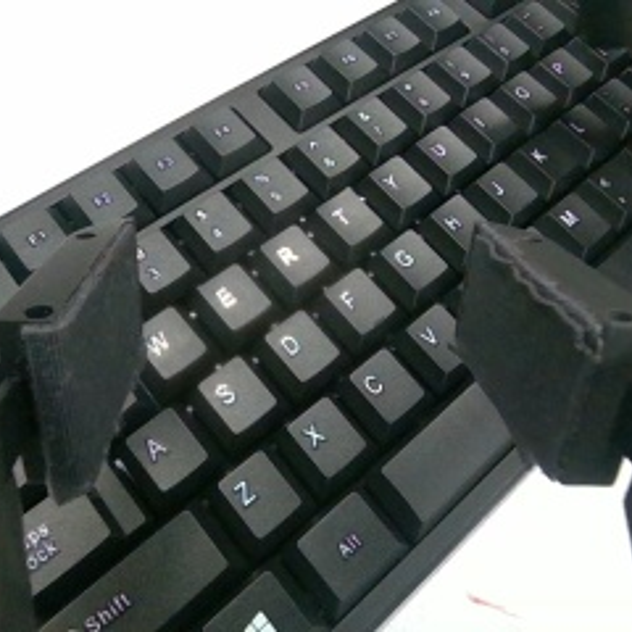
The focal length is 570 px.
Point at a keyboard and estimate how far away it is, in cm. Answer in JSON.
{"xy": [314, 464], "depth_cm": 12.2}
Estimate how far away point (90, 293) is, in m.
0.082
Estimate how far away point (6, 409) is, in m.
0.072
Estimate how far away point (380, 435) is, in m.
0.128
